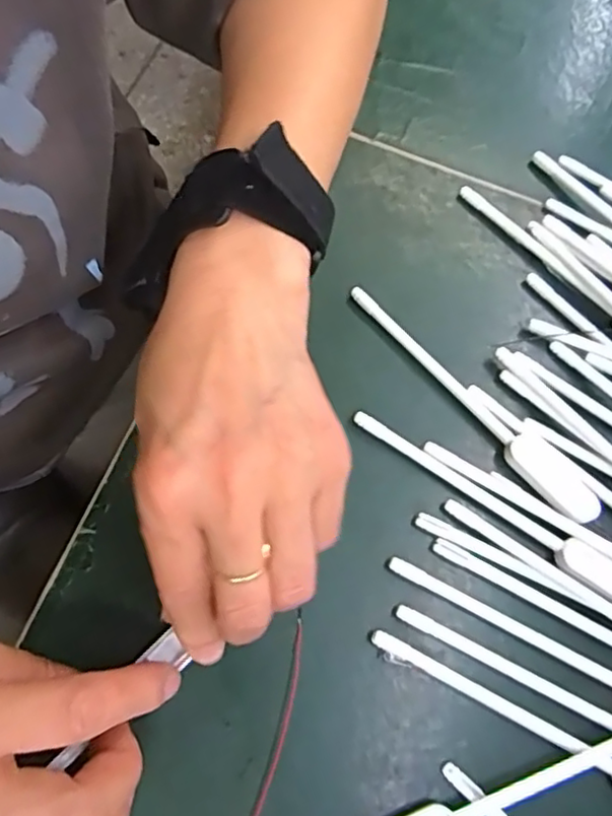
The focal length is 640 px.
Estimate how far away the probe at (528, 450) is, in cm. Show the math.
Opposite edges: (359, 287), (594, 522)
True span ≈ 15.2 cm
Apparent span = √((594 - 359)² + (522 - 287)²) = 332 px
Distance from the camera = focal length × true span / apparent span = 640 × 15.2 / 332 = 29.3 cm
